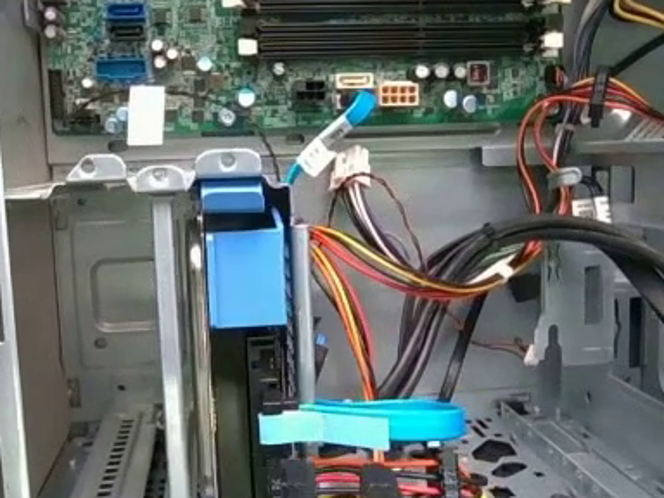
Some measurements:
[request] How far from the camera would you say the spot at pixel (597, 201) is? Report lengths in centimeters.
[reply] 30.5 centimeters
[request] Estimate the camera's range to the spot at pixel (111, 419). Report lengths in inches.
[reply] 12.6 inches
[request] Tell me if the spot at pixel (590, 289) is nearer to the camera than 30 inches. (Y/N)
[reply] Y
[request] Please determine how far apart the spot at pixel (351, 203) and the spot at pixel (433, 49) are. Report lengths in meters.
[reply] 0.082 meters
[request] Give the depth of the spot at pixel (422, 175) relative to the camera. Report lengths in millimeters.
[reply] 344 millimeters
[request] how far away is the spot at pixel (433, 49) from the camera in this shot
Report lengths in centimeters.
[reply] 32.0 centimeters
